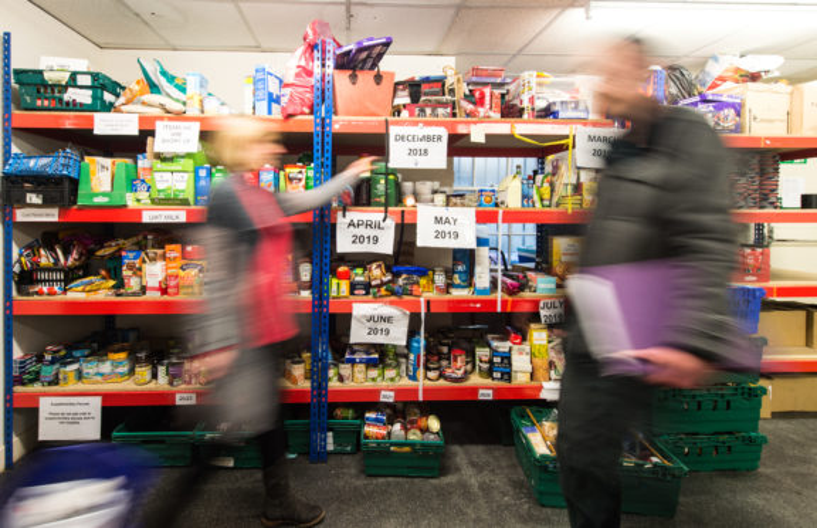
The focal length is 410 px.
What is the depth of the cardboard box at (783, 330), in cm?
292.6
